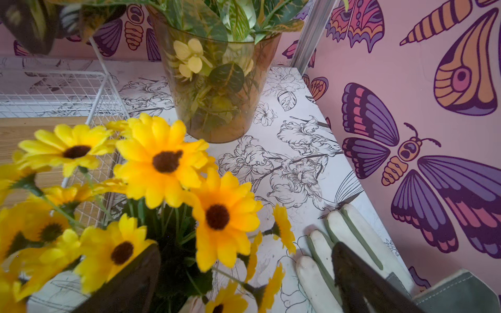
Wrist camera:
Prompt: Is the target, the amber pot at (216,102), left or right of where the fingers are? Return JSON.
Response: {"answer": "left"}

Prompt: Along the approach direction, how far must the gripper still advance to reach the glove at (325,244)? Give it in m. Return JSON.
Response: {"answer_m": 0.096}

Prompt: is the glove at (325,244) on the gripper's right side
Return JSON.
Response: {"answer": true}

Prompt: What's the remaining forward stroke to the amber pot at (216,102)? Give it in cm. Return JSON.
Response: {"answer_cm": 18.0}

